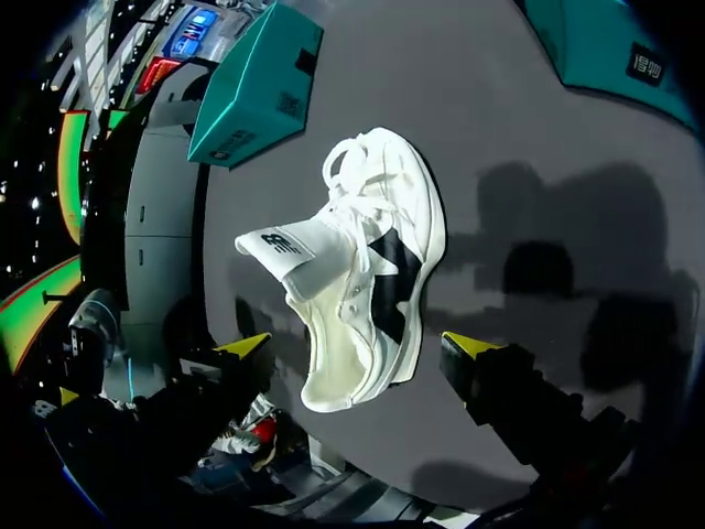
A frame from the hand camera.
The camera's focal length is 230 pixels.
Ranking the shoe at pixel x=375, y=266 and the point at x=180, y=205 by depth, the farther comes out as the point at x=180, y=205.
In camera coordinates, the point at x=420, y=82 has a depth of 22.9 cm.
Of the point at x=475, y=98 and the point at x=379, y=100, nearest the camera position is the point at x=475, y=98.
